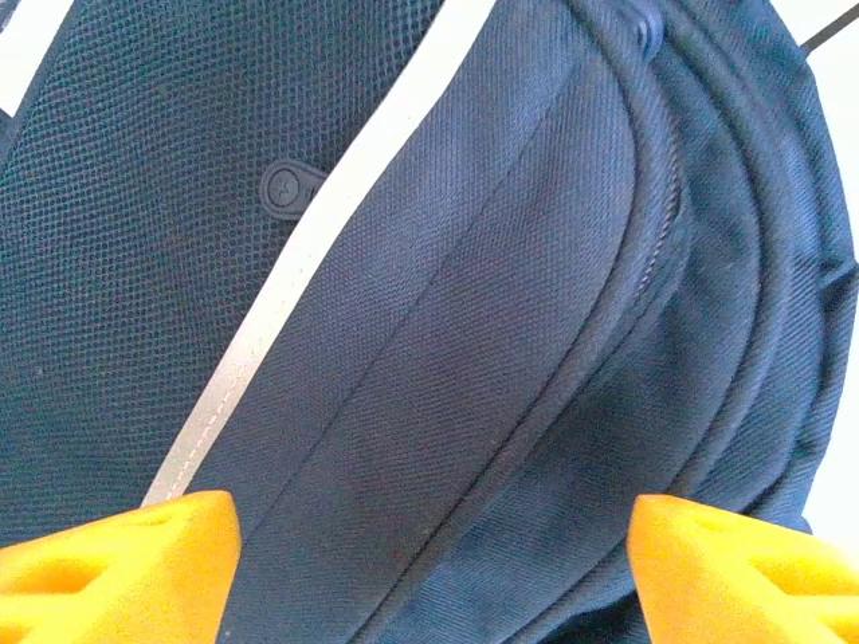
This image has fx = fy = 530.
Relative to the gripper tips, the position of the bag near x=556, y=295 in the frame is higher.
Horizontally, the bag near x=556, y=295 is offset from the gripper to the right.
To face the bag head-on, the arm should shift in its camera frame up.
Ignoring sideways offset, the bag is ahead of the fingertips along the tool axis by 2.1 cm.
